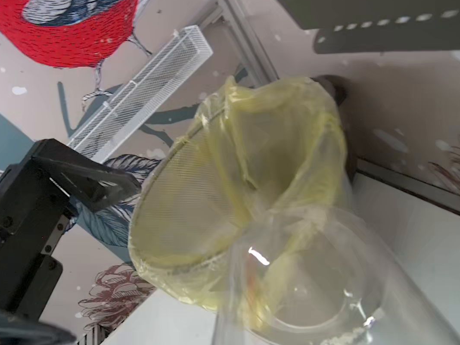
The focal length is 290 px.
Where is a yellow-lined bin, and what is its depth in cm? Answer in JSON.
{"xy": [234, 174], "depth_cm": 45.8}
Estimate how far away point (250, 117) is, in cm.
38.1
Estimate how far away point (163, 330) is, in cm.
64.5
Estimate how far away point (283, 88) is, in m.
0.33
